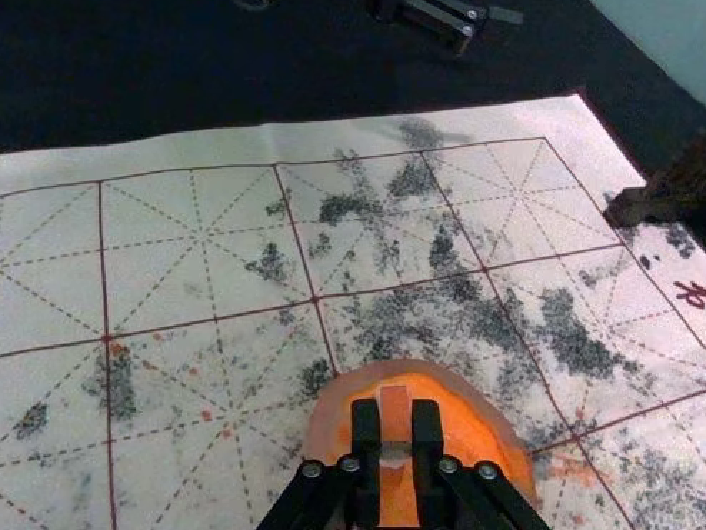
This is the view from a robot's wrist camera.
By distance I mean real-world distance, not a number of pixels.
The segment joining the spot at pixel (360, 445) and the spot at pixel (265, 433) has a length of 109mm.
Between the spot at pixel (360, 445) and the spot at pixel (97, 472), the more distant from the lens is the spot at pixel (97, 472).
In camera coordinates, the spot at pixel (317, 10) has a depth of 457mm.
